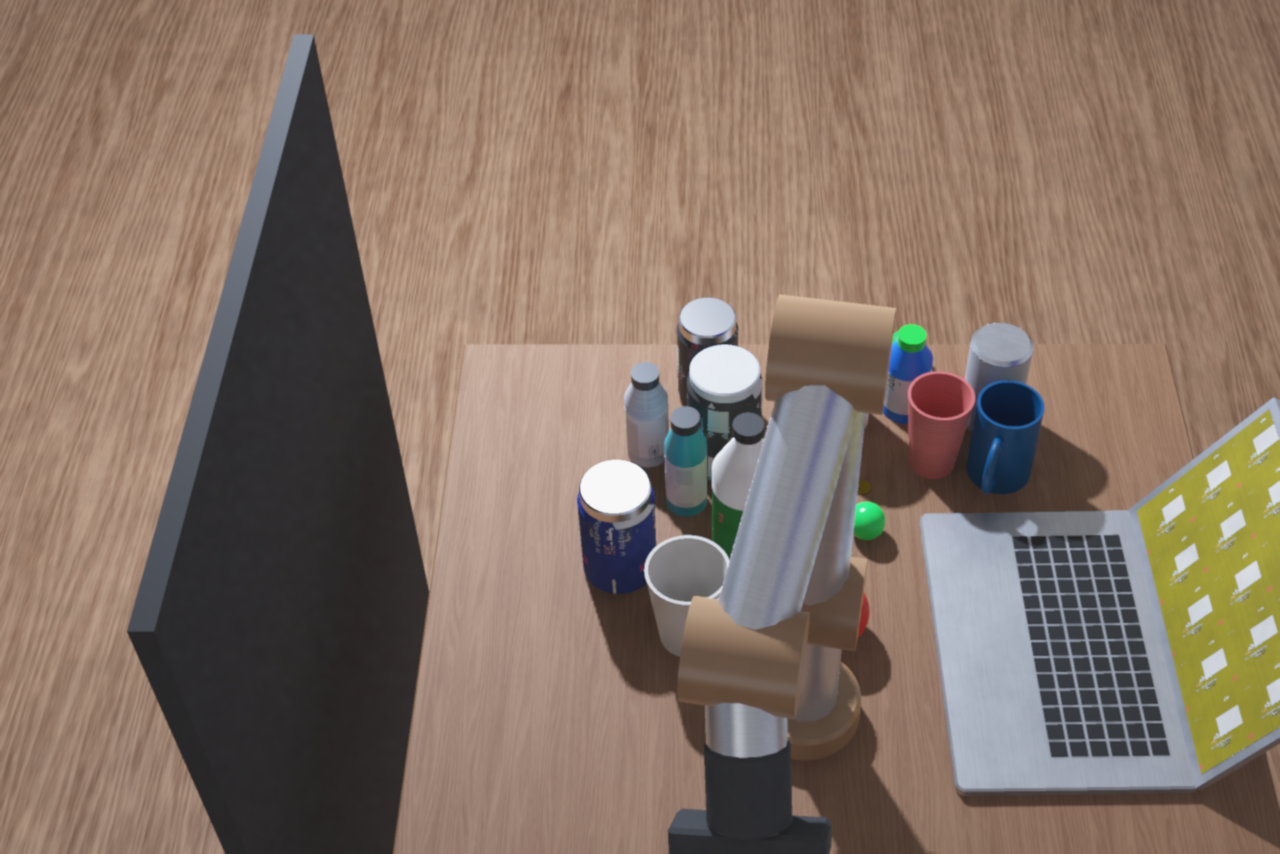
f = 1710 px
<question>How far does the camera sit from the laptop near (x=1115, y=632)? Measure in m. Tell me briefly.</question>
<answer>That's 1.70 m.</answer>
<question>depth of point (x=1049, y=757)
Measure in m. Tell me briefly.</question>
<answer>I'd estimate 1.61 m.</answer>
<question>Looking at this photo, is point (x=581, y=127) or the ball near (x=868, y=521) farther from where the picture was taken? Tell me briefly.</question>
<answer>Point (x=581, y=127) is more distant.</answer>
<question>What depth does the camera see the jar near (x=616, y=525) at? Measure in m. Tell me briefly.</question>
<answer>It's 1.68 m away.</answer>
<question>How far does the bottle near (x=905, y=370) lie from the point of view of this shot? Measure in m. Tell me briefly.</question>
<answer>1.85 m.</answer>
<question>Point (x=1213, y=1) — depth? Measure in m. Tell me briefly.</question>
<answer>It's 3.58 m away.</answer>
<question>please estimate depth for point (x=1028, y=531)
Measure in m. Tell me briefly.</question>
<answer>Approximately 1.79 m.</answer>
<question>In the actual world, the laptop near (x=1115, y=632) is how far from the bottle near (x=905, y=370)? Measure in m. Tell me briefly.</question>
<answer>Roughly 0.36 m.</answer>
